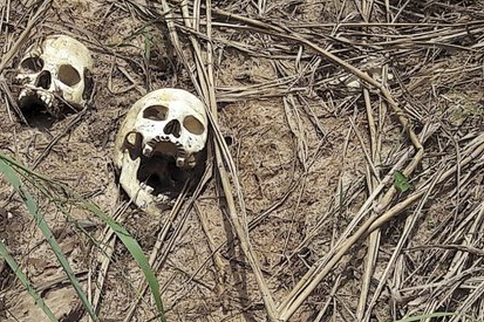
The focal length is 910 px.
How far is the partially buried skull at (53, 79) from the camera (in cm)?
268.9
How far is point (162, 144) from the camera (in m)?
2.559
